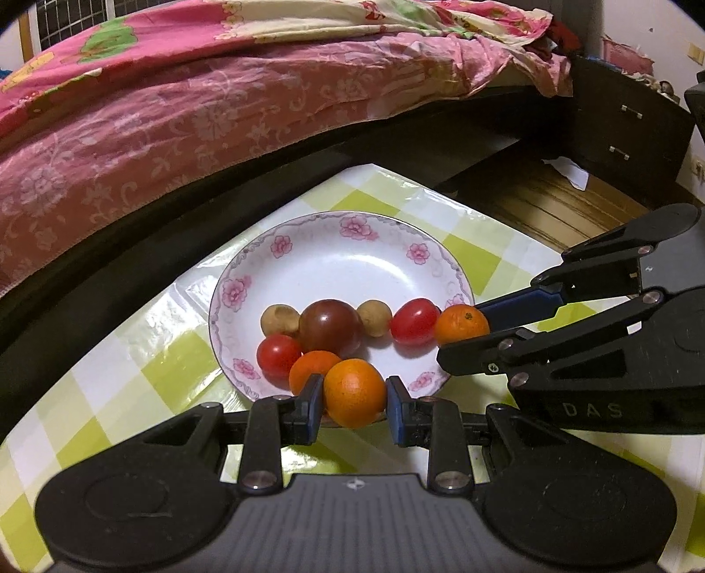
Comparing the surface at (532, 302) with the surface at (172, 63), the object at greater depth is the surface at (172, 63).
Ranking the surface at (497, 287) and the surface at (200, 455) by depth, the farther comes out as the surface at (497, 287).
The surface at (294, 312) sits 21.8 centimetres from the camera.
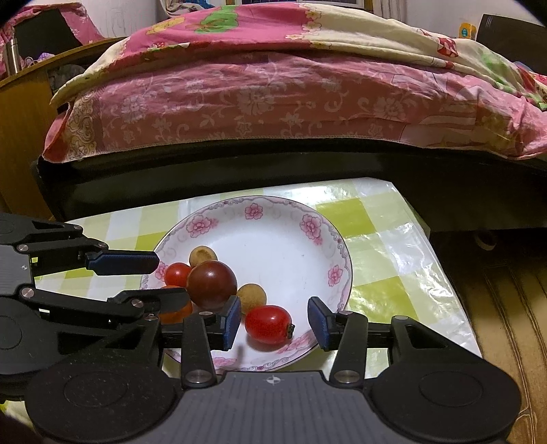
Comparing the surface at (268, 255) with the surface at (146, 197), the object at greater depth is the surface at (146, 197).
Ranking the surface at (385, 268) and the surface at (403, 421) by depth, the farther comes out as the surface at (385, 268).
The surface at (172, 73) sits 25.4 centimetres from the camera.
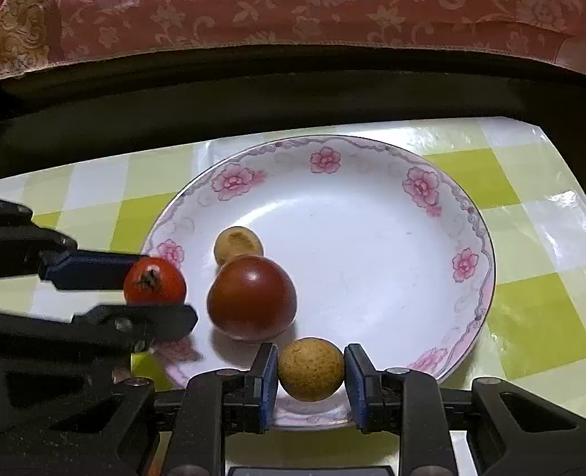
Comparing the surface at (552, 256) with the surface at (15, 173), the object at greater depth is the surface at (15, 173).
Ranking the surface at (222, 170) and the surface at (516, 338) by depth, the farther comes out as the surface at (222, 170).
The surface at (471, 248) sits 19.7 centimetres from the camera.
